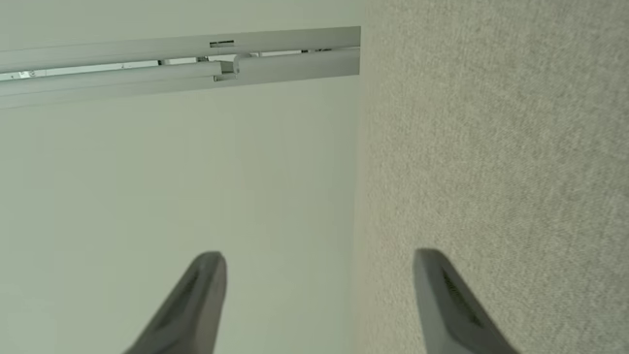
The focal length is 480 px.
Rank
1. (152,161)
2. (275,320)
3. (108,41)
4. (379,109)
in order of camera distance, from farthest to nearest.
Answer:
1. (275,320)
2. (152,161)
3. (108,41)
4. (379,109)

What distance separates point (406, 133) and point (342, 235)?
2.003 feet

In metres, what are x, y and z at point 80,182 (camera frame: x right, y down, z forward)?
(-0.384, 0.010, 0.779)

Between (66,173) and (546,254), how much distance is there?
76.1 centimetres

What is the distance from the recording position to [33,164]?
0.75m

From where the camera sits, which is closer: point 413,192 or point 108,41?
point 413,192

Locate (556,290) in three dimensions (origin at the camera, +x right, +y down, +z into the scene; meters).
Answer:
(0.091, 0.043, 0.179)

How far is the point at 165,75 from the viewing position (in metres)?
0.72

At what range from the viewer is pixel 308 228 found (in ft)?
2.95

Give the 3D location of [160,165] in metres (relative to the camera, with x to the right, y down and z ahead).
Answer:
(-0.252, -0.018, 0.787)

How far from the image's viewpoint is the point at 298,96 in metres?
0.77

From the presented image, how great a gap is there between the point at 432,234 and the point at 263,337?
32.93 inches

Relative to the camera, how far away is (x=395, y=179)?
0.35 metres

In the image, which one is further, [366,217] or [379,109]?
[366,217]

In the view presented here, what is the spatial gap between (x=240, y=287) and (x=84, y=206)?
0.33m

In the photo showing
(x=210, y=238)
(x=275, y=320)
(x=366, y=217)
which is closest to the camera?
(x=366, y=217)

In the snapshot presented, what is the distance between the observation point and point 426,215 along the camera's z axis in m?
0.29

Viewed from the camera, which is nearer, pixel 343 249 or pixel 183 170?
pixel 183 170

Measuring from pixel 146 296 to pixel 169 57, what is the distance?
470 millimetres

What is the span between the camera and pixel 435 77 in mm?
269

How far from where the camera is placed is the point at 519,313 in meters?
0.20

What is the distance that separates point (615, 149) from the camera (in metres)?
0.15
